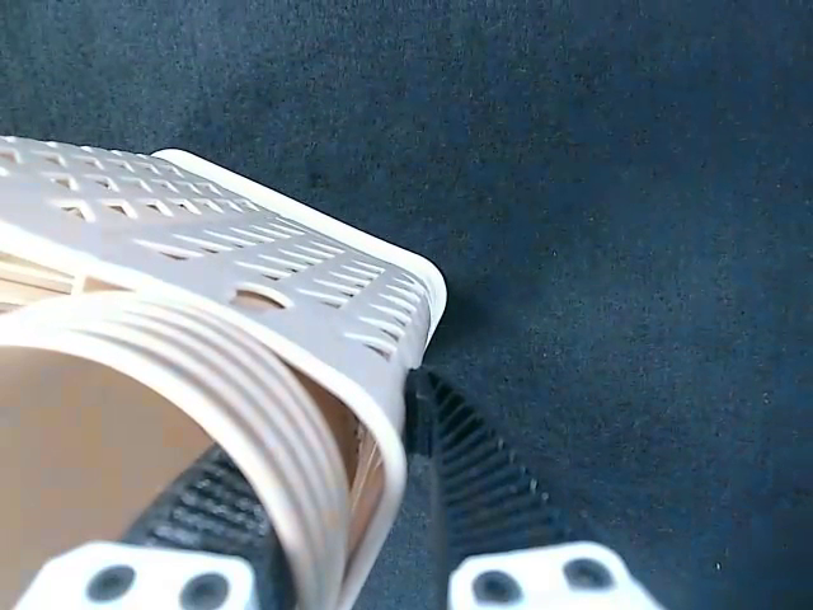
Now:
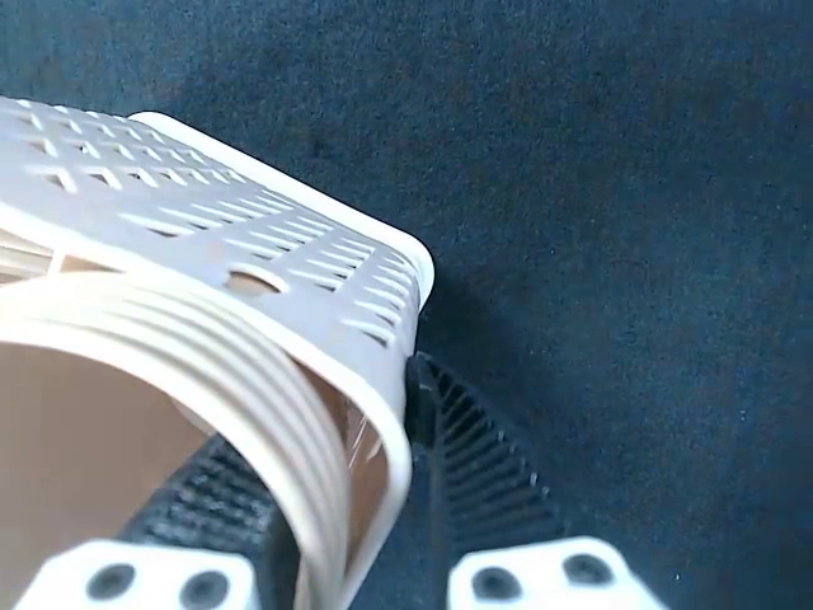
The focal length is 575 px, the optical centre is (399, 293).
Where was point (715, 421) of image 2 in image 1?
[739, 406]
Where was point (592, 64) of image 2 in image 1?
[573, 67]
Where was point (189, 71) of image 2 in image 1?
[186, 117]
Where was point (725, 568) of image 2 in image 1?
[767, 553]
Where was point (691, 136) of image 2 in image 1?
[681, 126]
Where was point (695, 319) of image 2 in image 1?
[706, 306]
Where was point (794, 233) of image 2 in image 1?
[797, 211]
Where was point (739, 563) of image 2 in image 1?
[781, 547]
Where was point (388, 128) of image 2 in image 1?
[380, 151]
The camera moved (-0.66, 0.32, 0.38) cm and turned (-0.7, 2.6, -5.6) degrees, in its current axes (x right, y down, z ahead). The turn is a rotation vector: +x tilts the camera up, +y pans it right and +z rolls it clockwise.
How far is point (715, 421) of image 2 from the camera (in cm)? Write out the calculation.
Same point in image 1: (739, 406)
Lens distortion: small
With the camera's turn undone = (739, 406) rotated by (0.7, -2.6, 5.6) degrees = (692, 427)
Shift in x = 692 - 715 = -23 px
Pixels from centre = 692 - 399 = 293 px
Depth = (focal length × move right - pixels from centre × move ahead) / shift = (575 × (-0.66) - 293 × 0.38) / (-23) = (-379.5 - 111.34) / (-23) = -490.84 / (-23) = 21.3 cm
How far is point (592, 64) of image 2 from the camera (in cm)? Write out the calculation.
Same point in image 1: (573, 67)
Lens distortion: small
With the camera's turn undone = (573, 67) rotated by (0.7, -2.6, 5.6) degrees = (567, 79)
Shift in x = 567 - 592 = -25 px
Pixels from centre = 567 - 399 = 168 px
Depth = (focal length × move right - pixels from centre × move ahead) / shift = (575 × (-0.66) - 168 × 0.38) / (-25) = (-379.5 - 63.84) / (-25) = -443.34 / (-25) = 17.7 cm
